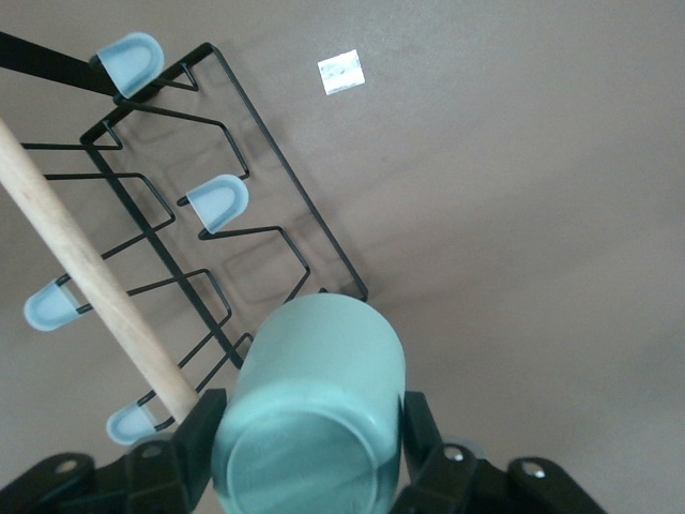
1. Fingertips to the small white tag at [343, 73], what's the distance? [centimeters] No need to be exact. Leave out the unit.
24
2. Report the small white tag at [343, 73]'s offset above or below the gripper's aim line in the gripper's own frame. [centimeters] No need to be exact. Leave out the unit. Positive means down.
-18
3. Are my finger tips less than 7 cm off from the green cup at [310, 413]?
Yes
